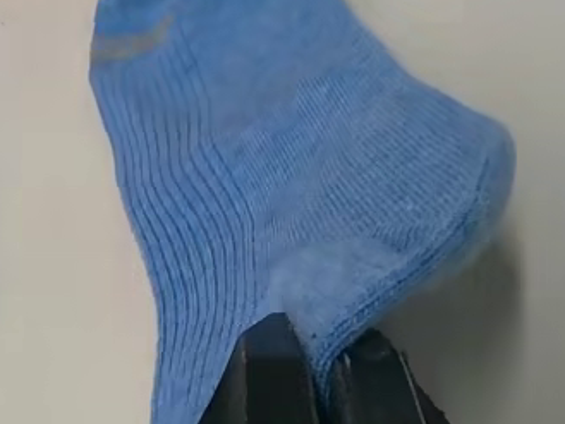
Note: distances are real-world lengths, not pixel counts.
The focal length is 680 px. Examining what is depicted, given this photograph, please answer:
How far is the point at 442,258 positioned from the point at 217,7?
10.9 centimetres

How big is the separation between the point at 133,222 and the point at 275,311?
7.0 cm

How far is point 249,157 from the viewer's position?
145 millimetres

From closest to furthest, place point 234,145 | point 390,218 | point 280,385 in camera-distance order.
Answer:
1. point 280,385
2. point 390,218
3. point 234,145

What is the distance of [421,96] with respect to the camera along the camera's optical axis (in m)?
0.126

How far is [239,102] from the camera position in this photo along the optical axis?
15.7 cm

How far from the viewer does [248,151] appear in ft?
0.479

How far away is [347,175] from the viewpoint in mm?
120

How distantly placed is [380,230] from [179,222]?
0.178ft

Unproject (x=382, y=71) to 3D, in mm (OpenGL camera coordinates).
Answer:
(20, 28, -138)

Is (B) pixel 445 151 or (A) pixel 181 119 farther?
(A) pixel 181 119

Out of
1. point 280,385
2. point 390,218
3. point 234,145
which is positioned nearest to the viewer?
point 280,385

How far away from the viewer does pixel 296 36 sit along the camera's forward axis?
0.523 ft

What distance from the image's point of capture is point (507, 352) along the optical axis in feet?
0.340

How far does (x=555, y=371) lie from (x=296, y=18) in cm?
10.0

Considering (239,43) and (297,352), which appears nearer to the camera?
(297,352)

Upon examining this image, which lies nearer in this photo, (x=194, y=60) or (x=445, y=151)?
(x=445, y=151)

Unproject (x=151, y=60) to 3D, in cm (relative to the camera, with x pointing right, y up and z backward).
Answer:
(-3.5, 4.0, -18.1)

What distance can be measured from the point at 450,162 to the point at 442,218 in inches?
0.50

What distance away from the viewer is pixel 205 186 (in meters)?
0.146

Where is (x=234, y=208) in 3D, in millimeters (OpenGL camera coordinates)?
(-10, 1, -138)

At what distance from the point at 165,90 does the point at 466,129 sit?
8.6cm

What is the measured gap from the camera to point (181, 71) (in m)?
0.174
